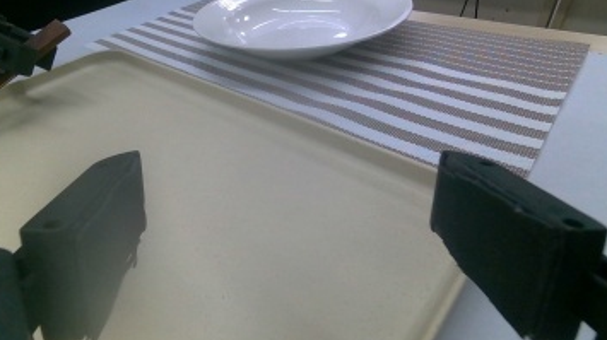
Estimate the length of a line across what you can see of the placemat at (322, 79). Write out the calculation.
Physical span ≈ 43.8 cm
Edges: (92, 48), (558, 111)
Span in pixels = √((558 - 92)² + (111 - 48)²) = 470 px
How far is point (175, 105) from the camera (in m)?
0.297
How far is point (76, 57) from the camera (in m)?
0.413
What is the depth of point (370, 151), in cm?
21.4
